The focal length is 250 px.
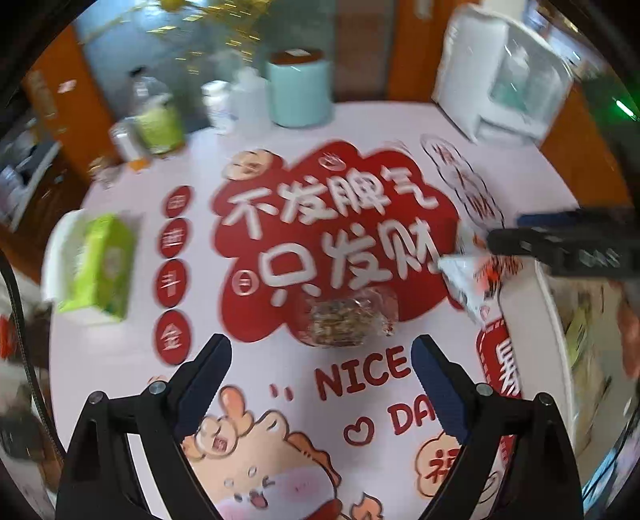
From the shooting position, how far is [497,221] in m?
0.29

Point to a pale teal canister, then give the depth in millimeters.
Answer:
(298, 90), 308 millimeters

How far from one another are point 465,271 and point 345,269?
0.13 meters

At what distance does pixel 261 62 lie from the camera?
0.31m

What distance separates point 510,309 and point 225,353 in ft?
0.94

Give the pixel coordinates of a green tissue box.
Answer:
[96, 268]

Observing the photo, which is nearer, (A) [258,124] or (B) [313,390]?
(B) [313,390]

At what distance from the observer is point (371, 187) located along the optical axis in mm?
316

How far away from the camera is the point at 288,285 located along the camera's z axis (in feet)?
0.84

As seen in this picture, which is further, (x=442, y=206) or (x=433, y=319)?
(x=442, y=206)

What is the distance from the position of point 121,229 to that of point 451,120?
0.65 m

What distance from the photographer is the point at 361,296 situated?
249 mm

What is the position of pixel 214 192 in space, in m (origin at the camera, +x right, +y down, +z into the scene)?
(-0.148, -0.112, 0.318)

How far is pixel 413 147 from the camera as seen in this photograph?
360 mm

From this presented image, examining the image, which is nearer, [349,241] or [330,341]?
[330,341]

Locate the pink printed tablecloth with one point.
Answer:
(520, 168)

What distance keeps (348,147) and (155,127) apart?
328 mm

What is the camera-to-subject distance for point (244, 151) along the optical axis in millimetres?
356

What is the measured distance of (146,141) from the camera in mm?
316

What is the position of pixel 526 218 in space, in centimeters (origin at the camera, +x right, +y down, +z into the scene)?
(18.3, -4.6, 15.5)
